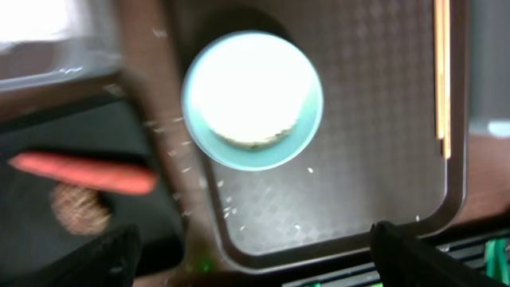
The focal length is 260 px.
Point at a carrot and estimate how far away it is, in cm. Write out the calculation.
Position in the image: (119, 178)
Edges: (10, 160), (154, 183)
Size in pixels = √((154 − 10)² + (183 − 160)²) = 146 px
Real size ≈ 15.4 cm
Distance = focal length × real size ÷ size in pixels = 260 × 15.4 ÷ 146 = 27.4 cm
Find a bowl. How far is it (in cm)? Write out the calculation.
Position in the image: (221, 64)
Edges: (182, 100), (323, 100)
Size in pixels = 323 − 182 = 141 px
Real size ≈ 12.5 cm
Distance = focal length × real size ÷ size in pixels = 260 × 12.5 ÷ 141 = 23.0 cm
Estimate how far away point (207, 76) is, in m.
0.230
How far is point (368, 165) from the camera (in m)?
0.300
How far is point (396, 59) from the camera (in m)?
0.274
